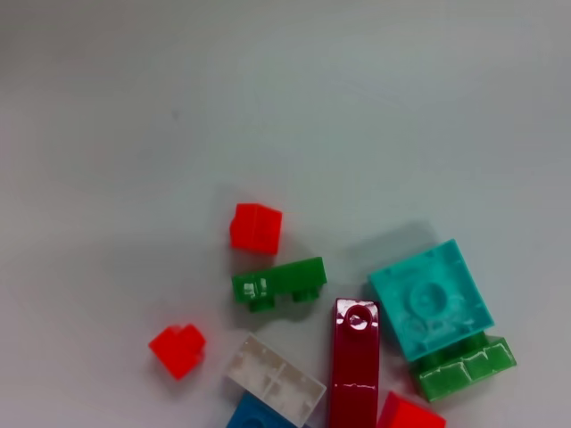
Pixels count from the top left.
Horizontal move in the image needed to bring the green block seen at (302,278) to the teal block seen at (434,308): right.
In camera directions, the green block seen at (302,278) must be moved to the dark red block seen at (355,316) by 0.7 inches right, 0.5 inches down and 0.1 inches forward.
